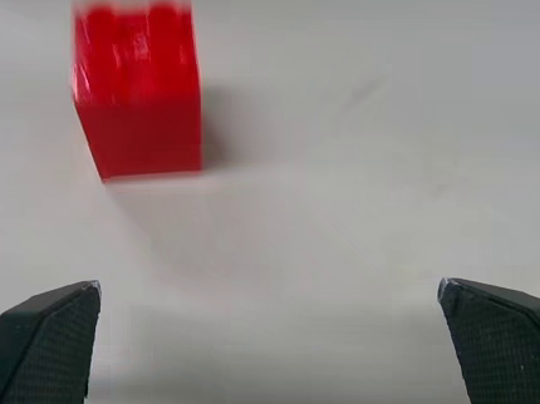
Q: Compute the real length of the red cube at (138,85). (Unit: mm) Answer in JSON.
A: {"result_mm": 43}
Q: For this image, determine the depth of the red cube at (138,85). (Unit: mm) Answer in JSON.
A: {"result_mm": 115}
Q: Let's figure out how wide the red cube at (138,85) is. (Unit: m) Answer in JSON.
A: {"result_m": 0.029}
